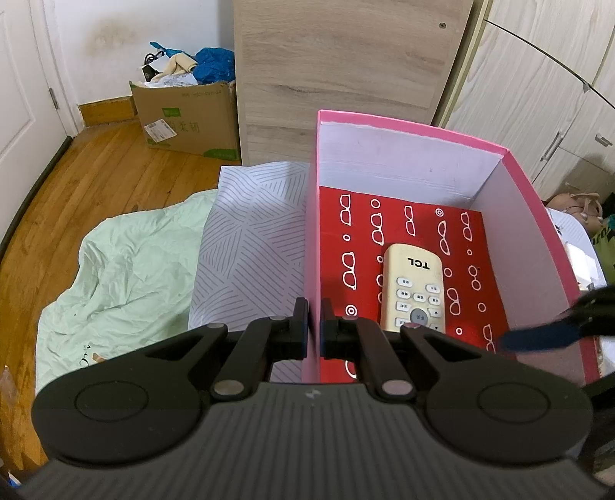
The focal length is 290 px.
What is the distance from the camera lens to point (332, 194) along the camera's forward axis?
26.7 cm

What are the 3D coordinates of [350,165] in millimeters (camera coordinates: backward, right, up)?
(-267, 36, 70)

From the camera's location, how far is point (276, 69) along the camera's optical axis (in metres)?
0.516

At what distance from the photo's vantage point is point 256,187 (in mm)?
307

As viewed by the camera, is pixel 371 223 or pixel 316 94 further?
pixel 316 94

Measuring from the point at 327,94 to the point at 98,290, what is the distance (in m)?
0.666

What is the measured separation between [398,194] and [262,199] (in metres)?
0.144

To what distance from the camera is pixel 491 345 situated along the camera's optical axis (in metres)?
0.216

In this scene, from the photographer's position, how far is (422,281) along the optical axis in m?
0.226

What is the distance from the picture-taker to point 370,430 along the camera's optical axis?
4.6 cm

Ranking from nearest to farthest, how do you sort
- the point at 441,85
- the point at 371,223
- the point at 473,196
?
the point at 371,223 < the point at 473,196 < the point at 441,85

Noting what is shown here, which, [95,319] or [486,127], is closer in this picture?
[95,319]

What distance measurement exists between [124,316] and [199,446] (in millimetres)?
601

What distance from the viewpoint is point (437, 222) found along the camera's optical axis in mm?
277

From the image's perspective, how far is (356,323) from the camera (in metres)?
0.097

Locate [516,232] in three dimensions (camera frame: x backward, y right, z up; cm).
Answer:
(-23.3, 20.2, 0.6)

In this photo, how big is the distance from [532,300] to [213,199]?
0.693 metres

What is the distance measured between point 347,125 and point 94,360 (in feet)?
2.112

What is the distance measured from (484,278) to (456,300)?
0.050 metres

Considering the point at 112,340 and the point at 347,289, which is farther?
the point at 112,340

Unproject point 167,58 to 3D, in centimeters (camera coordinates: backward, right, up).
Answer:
(-70.1, -46.8, 57.7)

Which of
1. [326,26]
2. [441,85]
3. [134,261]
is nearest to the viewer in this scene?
[326,26]

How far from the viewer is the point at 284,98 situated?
57.3cm
